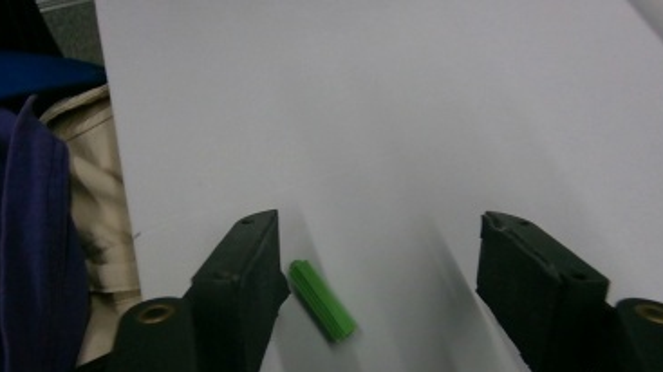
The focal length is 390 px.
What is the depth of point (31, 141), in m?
0.179
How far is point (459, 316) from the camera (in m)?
0.111
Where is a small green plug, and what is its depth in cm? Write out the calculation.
Location: (322, 300)
Opposite edges: (291, 264), (346, 338)
Size in the image = √((346 − 291)² + (338 − 264)²) = 92 px
Real size ≈ 2.6 cm
Depth = focal length × real size ÷ size in the image = 390 × 2.6 ÷ 92 = 11.0 cm
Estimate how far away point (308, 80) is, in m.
0.143
